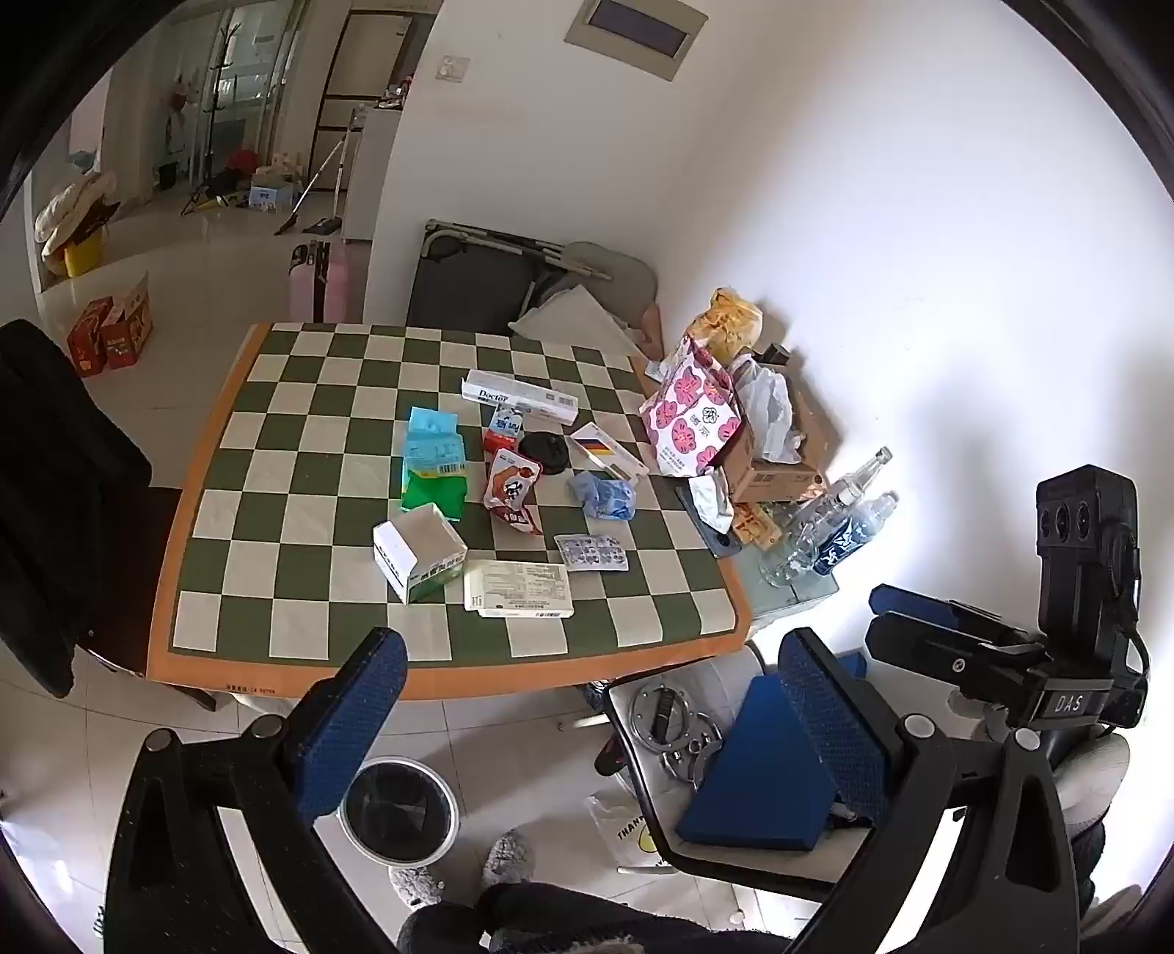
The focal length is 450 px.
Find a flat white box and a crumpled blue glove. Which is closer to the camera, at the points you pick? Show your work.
Flat white box: at (519, 588), depth ≈ 57.1 cm
Crumpled blue glove: at (604, 494), depth ≈ 72.2 cm
Comparison: 57.1 < 72.2
Answer: flat white box
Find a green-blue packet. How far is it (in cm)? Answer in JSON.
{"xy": [435, 470], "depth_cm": 60.0}
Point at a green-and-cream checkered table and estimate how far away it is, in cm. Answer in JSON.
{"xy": [309, 470], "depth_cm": 55.6}
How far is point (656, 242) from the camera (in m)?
1.439
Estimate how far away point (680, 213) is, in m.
1.295
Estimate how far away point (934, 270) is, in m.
0.594
